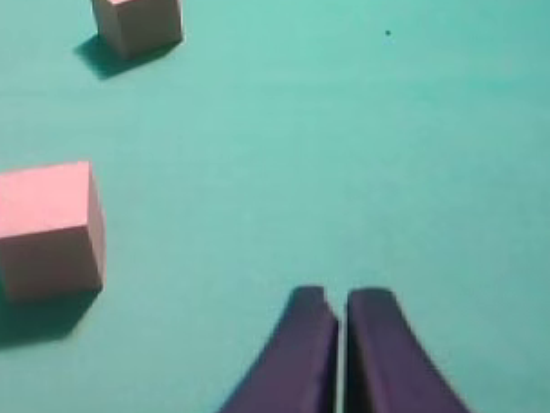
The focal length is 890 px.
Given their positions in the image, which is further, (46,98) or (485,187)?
(46,98)

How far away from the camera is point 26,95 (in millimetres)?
387

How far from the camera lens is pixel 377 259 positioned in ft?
1.00

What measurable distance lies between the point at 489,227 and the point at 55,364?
14.9 cm

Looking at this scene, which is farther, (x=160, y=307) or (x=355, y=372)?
(x=160, y=307)

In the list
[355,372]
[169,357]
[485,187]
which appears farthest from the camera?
[485,187]

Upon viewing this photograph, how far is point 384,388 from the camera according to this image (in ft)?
0.29

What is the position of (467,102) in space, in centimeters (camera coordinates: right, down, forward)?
(8.0, -4.3, 36.2)

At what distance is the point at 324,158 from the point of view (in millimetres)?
344

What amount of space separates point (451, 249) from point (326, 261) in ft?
0.14

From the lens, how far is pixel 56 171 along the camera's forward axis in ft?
0.99

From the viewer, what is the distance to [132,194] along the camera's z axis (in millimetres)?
337

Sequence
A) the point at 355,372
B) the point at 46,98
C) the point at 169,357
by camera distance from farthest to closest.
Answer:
1. the point at 46,98
2. the point at 169,357
3. the point at 355,372

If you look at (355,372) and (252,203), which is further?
(252,203)

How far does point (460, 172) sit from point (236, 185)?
0.278ft

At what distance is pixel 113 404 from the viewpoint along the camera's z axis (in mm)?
273

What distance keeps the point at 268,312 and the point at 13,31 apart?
21.3 centimetres

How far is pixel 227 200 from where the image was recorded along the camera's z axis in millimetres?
332

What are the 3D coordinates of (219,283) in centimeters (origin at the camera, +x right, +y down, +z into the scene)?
(-1.8, 2.5, 30.3)

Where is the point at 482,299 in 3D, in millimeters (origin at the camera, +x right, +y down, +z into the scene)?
(67, 30, 290)

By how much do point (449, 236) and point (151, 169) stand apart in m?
0.12

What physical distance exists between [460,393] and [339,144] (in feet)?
0.39

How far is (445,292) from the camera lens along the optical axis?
0.29 m
